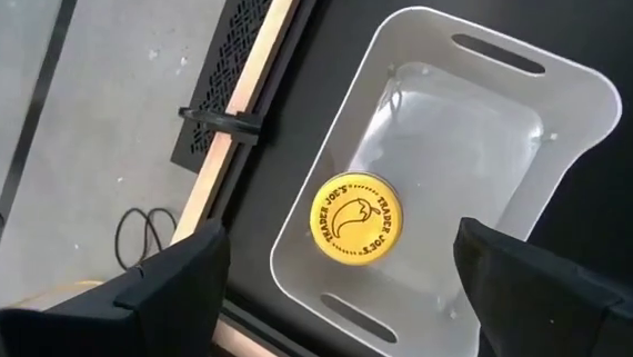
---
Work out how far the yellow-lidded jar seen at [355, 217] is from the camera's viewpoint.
Around 7.2 in
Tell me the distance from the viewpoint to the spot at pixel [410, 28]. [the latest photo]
Around 10.0 in
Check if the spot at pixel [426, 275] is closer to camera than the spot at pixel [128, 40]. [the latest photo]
Yes
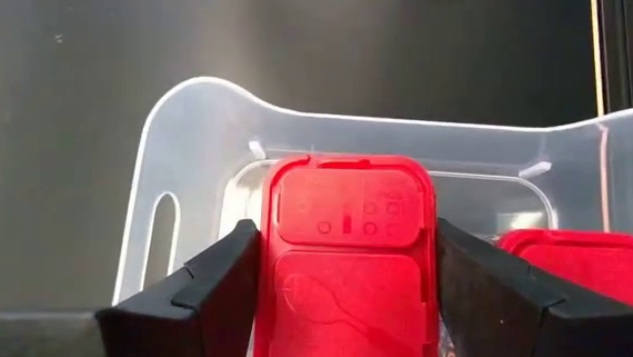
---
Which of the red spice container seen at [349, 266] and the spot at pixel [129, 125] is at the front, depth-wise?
The red spice container seen at [349, 266]
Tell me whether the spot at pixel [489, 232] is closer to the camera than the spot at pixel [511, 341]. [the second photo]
No
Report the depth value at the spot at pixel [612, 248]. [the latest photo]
Around 4.6 in
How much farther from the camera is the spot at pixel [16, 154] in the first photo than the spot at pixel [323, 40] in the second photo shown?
46.2 in
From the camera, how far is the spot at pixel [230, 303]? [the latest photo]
Around 2.9 in
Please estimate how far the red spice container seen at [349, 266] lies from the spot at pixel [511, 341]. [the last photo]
Around 1.6 in
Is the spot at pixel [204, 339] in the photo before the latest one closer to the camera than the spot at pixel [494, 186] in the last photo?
Yes
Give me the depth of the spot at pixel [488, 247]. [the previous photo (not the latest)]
Around 3.5 in
